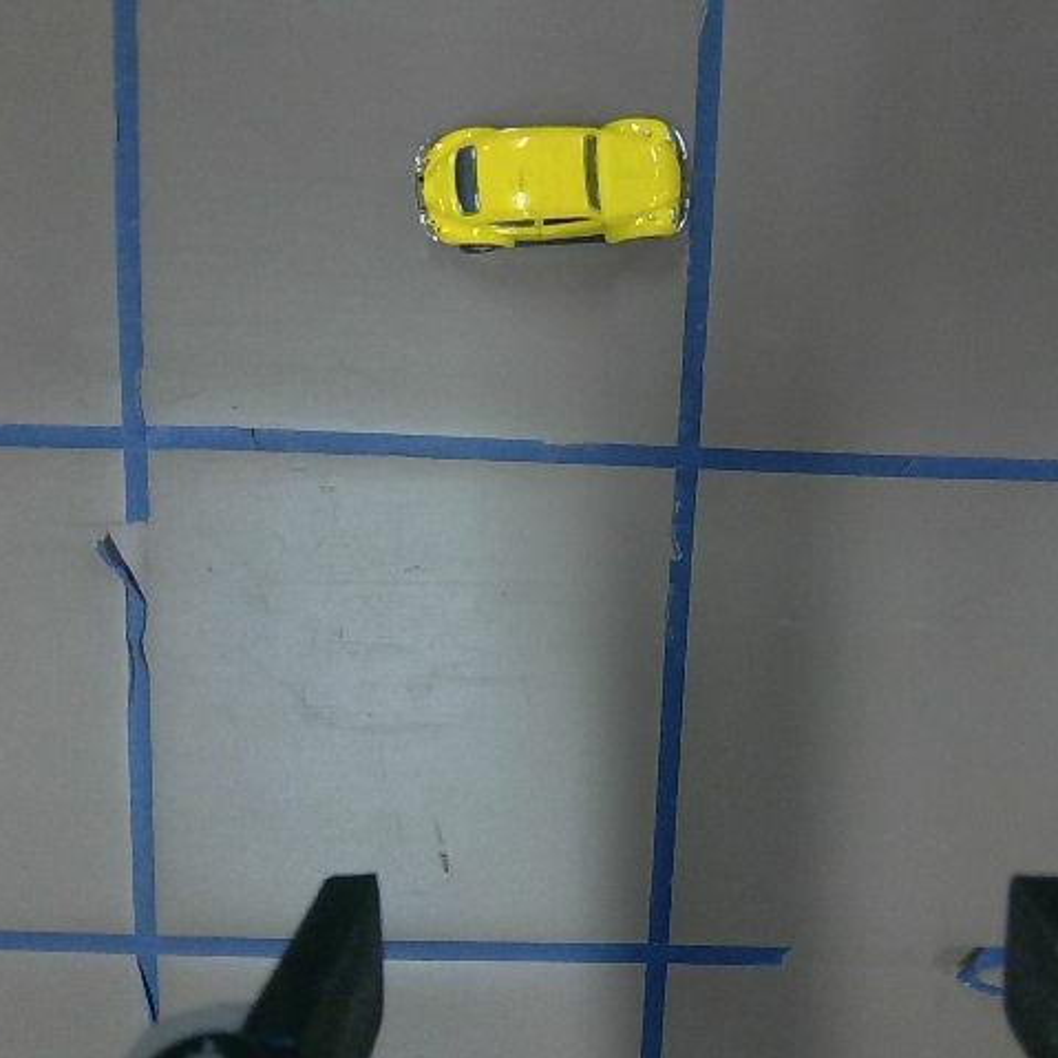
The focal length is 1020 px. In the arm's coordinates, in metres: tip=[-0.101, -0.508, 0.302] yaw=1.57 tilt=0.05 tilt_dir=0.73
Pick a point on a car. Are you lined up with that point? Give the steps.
Car: pixel (535, 186)
Going straight down, the gripper lands at: (610, 562)
Error right in the picture ≈ -0.029 m
Error up in the picture ≈ 0.159 m
Picture right, in the arm's axes = (cos(yaw), sin(yaw)) = (cos(1.57), sin(1.57)) = (0.001, 1.000)
Picture up, in the arm's axes = (-sin(yaw), cos(yaw)) = (-1.000, 0.001)
Move = error right × picture right + error up × picture up = -0.029 × (0.001, 1.000) + 0.159 × (-1.000, 0.001) = (-0.159, -0.029) m
New position = tip + move = (-0.101, -0.508) + (-0.159, -0.029) = (-0.260, -0.537) m
Length of the move = √((-0.159)² + (-0.029)²) = 0.162 m
Lined up (within 0.02 m)? 0.162 ≥ 0.02, so no
